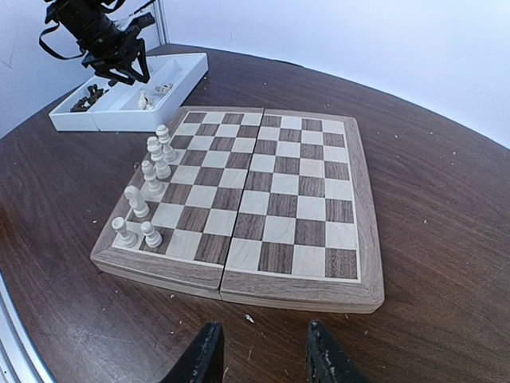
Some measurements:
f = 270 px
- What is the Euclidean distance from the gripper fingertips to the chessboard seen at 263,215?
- approx. 180 mm
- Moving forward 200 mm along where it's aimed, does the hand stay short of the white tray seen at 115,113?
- yes
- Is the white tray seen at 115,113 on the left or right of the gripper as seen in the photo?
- left
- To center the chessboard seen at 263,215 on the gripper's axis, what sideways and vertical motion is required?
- 2 mm right and 45 mm down
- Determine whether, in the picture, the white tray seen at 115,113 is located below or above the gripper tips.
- above
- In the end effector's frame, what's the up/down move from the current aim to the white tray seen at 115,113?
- 43 mm up
